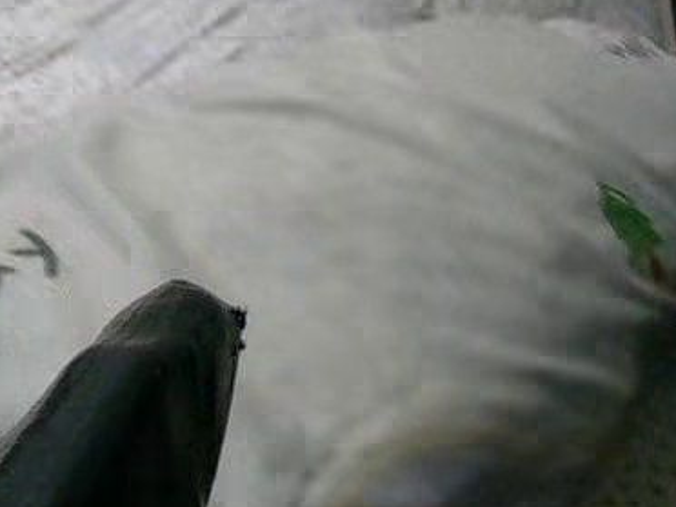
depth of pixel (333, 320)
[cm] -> Roughly 25.7cm
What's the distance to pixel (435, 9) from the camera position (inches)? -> Roughly 35.2in
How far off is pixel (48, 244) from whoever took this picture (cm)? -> Roughly 28.2cm
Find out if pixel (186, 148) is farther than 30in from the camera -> No
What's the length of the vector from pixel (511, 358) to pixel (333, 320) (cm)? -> Roughly 7.0cm
